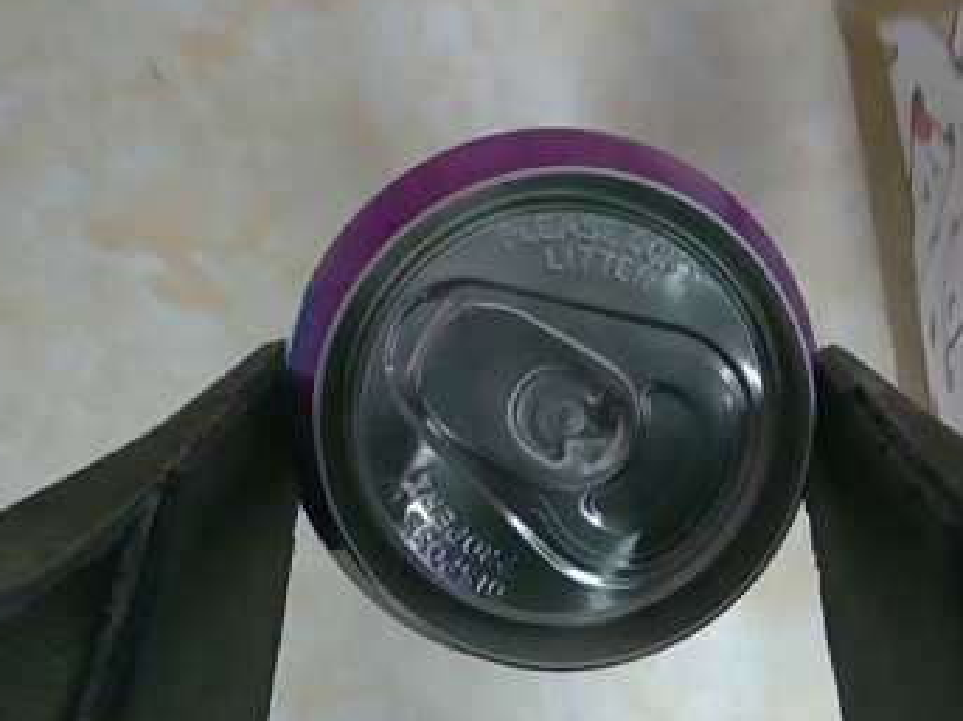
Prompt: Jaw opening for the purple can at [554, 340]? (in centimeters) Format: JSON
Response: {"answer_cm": 5.9}

